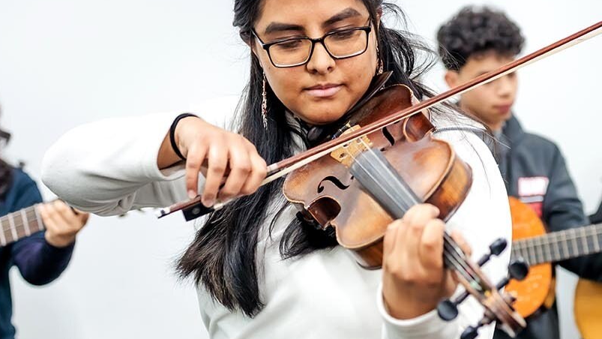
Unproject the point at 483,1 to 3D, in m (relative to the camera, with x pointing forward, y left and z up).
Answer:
(3.38, -0.56, 0.52)

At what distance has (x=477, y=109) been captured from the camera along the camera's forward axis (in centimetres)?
290

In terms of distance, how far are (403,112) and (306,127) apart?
157 millimetres

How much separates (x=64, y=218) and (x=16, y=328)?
79cm

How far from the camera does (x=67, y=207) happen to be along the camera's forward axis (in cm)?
255

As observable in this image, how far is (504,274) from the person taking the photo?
1.20 meters

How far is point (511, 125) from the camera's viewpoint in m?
3.05

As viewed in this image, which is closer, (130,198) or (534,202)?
(130,198)

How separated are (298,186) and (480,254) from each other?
234 millimetres

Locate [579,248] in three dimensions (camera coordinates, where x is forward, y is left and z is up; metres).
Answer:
(2.74, -0.70, -0.20)

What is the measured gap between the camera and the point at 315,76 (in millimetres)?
1318

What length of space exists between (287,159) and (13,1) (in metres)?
2.01

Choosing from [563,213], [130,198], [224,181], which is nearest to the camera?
[224,181]

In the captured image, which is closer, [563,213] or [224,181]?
[224,181]

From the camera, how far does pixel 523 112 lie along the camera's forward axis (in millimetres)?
3405

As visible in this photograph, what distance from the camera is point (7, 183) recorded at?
2741 millimetres

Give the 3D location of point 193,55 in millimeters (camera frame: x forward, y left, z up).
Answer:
(3249, 304, 328)

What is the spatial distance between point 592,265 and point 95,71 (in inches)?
58.4

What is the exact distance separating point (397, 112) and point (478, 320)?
29 cm

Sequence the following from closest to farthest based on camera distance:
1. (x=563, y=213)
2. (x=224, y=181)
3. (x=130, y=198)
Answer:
(x=224, y=181), (x=130, y=198), (x=563, y=213)

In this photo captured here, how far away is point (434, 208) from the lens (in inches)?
44.4

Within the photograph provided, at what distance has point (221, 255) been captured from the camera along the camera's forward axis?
4.41 ft

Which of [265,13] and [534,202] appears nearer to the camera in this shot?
[265,13]
